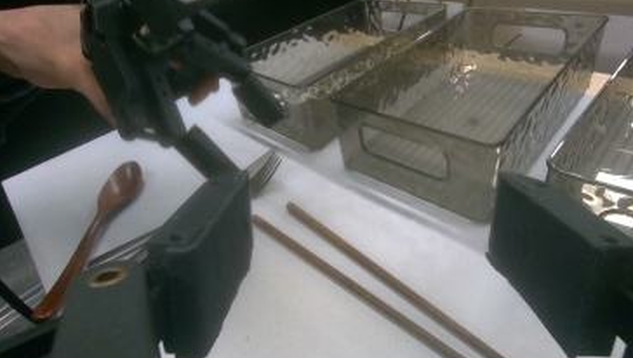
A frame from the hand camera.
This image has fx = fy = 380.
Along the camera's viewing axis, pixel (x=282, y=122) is 42.0 cm out.
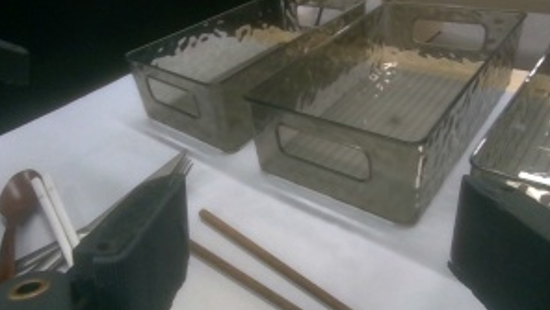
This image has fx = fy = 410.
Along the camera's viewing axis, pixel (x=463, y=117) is 31.3 cm out.
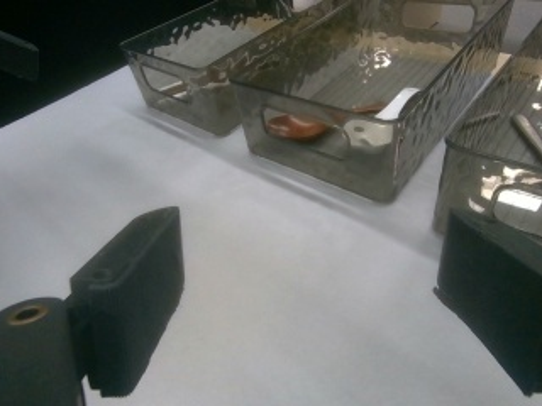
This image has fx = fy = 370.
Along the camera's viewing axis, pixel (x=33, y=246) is 31.7 cm out.
